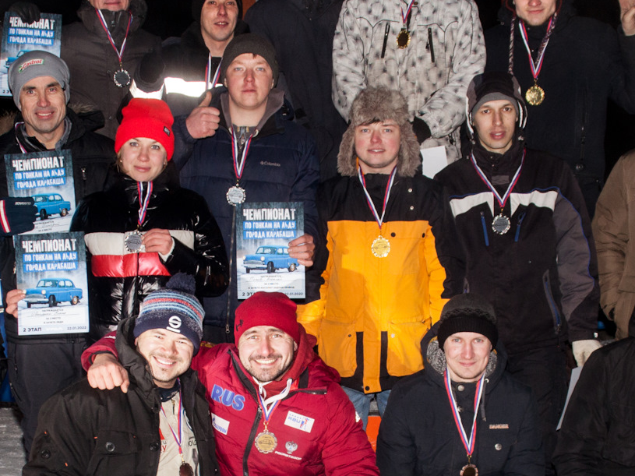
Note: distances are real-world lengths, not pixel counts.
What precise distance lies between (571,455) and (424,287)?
1012 mm

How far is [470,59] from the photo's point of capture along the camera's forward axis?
5.47 metres

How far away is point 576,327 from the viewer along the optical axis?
4602 millimetres

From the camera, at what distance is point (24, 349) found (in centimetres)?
438

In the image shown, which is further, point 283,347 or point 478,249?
point 478,249

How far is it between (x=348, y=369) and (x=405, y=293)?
0.44 m

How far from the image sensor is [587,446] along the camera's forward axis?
4.10 metres

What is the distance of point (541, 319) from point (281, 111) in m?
1.61

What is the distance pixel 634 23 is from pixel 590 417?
225 centimetres

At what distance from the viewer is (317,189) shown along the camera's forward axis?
4817 mm

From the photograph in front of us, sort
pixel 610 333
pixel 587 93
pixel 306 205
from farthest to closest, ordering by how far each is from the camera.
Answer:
pixel 610 333 > pixel 587 93 > pixel 306 205

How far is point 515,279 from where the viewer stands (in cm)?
457

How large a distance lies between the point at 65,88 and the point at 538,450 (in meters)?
2.69

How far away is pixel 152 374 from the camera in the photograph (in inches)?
147

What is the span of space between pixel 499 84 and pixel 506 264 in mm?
849

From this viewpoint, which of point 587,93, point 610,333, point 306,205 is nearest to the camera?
point 306,205

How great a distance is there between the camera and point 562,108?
5468mm

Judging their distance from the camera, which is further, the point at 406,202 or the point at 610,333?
the point at 610,333

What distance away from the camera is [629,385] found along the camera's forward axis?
4083 mm

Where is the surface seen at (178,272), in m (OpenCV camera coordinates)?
(-0.59, 0.15, 4.26)

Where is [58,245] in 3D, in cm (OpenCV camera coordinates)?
(-104, 3, 409)

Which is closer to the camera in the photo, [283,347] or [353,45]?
[283,347]

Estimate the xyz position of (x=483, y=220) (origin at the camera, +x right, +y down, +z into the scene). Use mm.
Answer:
(770, -82, 4658)
